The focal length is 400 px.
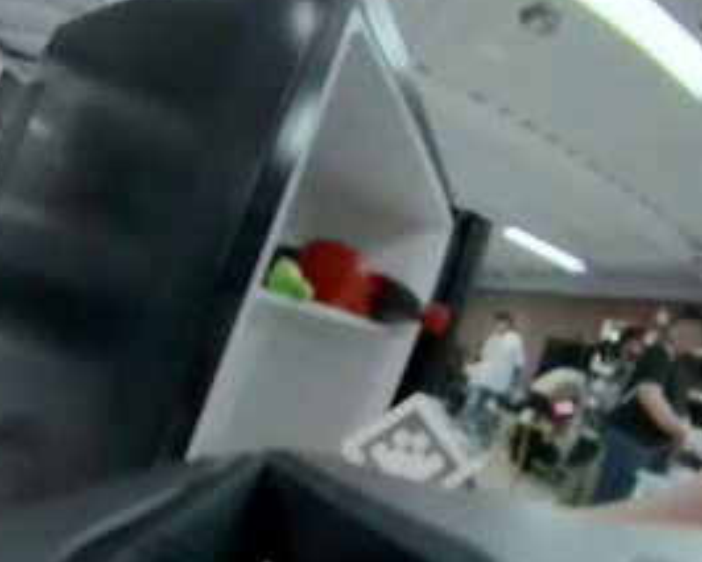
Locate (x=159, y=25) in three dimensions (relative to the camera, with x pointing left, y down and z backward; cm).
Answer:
(11.4, -16.3, -20.2)

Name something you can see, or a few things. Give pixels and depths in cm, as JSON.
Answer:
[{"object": "fridge", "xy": [154, 270], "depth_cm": 16.6}, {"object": "red food", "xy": [336, 275], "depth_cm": 40.5}]

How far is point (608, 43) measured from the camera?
75.23 inches

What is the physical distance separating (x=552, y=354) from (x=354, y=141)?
5.384 metres

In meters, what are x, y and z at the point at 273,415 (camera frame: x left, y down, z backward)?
(0.106, 0.194, -0.548)

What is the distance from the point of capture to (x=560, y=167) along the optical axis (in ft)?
10.814

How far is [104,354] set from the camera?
0.551 ft

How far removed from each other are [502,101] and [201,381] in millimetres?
3246

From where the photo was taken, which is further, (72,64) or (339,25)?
(72,64)

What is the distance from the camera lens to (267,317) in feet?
1.879

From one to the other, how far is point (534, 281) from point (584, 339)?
0.969 meters

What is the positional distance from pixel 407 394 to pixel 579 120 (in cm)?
302.7

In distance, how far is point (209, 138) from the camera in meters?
0.168

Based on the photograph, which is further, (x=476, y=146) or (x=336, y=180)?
(x=476, y=146)

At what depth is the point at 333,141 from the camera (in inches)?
13.86

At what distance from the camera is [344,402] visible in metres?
0.524

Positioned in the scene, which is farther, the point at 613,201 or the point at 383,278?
the point at 613,201

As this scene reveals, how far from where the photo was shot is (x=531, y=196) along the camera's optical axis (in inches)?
160.50
